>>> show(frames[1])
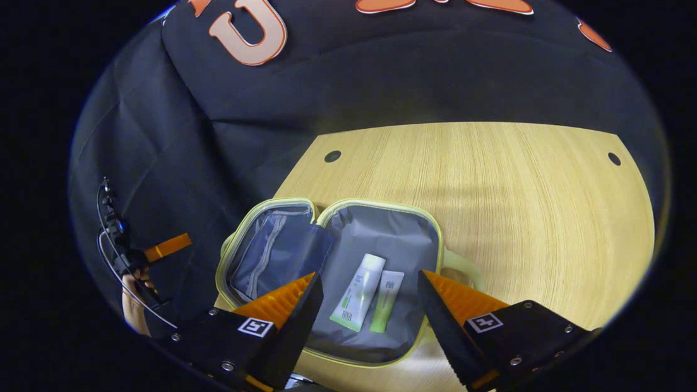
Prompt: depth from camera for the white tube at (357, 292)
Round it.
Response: The camera is 26 centimeters from the white tube at (357, 292).

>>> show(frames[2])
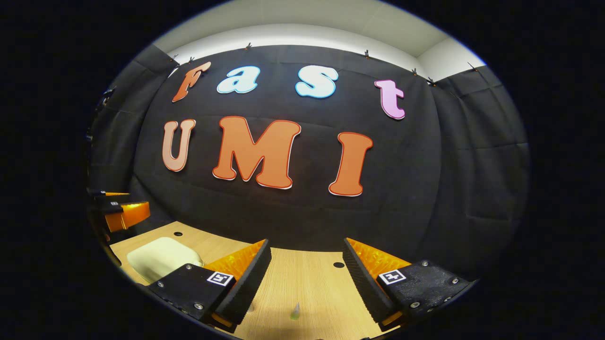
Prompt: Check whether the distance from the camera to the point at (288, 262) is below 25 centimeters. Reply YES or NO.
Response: NO.

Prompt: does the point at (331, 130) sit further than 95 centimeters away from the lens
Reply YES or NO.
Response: NO.

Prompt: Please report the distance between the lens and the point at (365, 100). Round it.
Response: It's 59 centimeters away.

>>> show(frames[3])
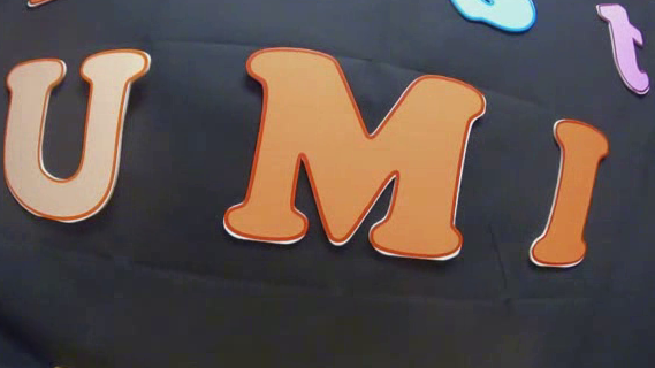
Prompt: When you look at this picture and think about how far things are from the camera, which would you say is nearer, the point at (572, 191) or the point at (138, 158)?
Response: The point at (138, 158) sits closer.

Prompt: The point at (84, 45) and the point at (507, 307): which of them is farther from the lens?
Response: The point at (507, 307) is farther.

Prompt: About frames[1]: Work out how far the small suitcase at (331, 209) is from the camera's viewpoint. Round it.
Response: Maybe 34 centimeters.

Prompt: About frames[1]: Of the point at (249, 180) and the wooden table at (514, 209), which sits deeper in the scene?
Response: The point at (249, 180) sits farther back.

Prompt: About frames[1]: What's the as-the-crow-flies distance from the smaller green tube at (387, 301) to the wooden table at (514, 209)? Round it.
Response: About 28 centimeters.

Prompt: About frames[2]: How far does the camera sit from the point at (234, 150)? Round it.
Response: It's roughly 58 centimeters from the lens.

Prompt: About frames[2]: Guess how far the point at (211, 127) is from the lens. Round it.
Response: Approximately 57 centimeters.

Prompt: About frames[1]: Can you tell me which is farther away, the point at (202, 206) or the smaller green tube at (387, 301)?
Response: The point at (202, 206).

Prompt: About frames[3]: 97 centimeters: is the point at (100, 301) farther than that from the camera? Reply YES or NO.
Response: NO.

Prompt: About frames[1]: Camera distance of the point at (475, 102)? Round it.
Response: The depth is 36 centimeters.

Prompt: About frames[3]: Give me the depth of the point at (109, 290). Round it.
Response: About 49 centimeters.

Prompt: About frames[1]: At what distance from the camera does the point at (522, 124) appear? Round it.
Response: It's about 36 centimeters away.

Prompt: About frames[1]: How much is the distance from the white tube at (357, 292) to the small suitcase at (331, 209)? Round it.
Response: It's about 16 centimeters.

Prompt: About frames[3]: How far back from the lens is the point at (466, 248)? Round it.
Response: Depth: 53 centimeters.

